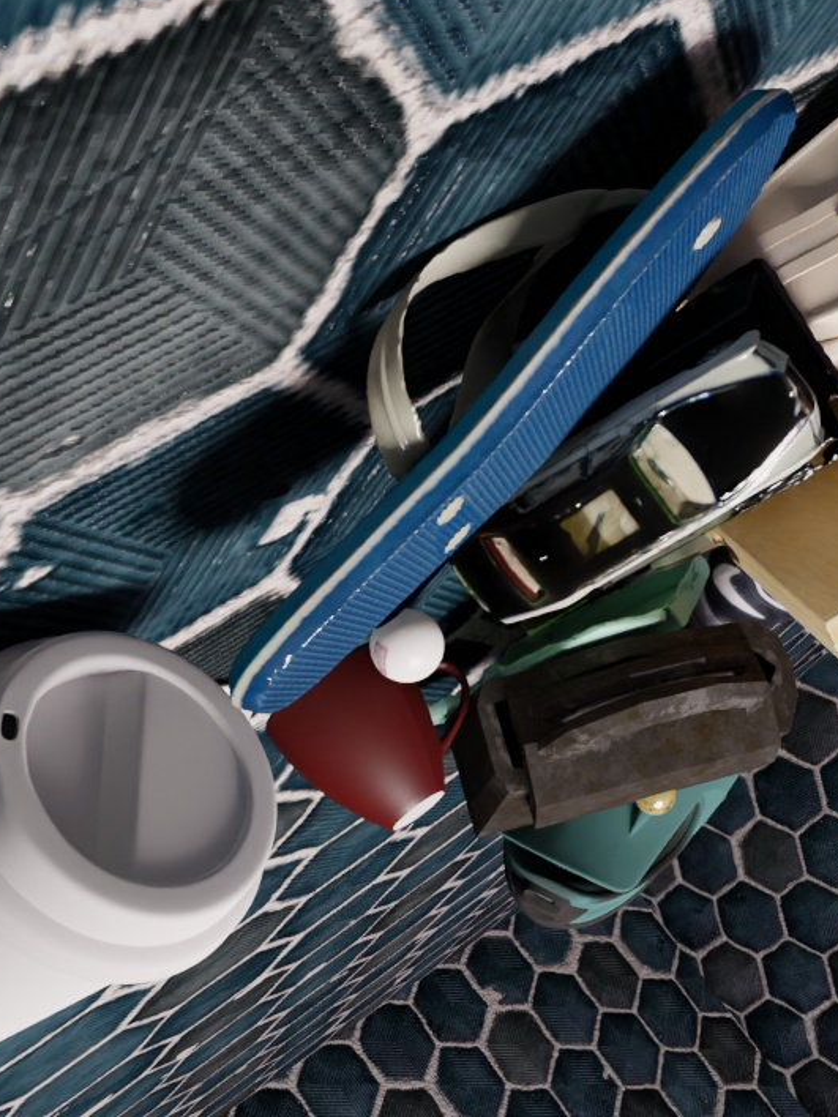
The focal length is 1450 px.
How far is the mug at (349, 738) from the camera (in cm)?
83.0
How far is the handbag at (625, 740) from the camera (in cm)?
87.0
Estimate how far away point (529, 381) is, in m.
0.503
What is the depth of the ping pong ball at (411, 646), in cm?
78.8
